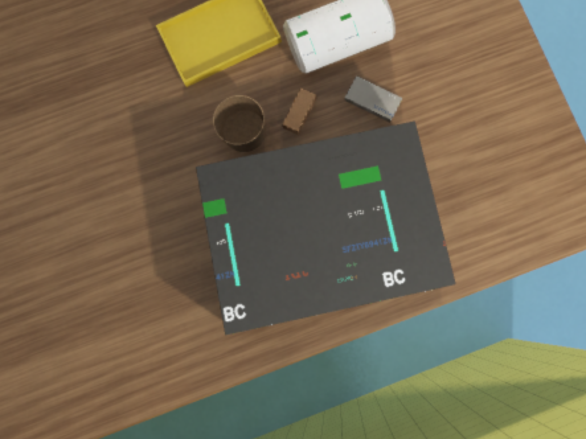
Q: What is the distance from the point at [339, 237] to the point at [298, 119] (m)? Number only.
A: 0.179
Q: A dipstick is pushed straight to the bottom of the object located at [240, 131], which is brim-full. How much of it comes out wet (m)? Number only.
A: 0.046
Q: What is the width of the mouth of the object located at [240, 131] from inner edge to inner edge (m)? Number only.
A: 0.056
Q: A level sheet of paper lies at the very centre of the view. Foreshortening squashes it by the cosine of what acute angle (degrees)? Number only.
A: 8
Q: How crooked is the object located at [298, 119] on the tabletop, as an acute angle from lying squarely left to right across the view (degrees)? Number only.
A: 65
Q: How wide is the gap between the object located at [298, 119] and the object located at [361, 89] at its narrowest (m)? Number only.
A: 0.034
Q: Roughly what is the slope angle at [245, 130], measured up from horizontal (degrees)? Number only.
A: 0
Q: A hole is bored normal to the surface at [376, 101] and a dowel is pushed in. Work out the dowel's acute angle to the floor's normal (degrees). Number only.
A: 0
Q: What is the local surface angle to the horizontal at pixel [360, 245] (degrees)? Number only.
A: 0
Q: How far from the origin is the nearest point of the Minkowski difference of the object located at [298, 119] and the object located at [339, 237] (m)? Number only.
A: 0.037
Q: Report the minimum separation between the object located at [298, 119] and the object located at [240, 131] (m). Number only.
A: 0.020
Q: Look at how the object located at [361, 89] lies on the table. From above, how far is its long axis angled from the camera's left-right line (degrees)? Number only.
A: 28
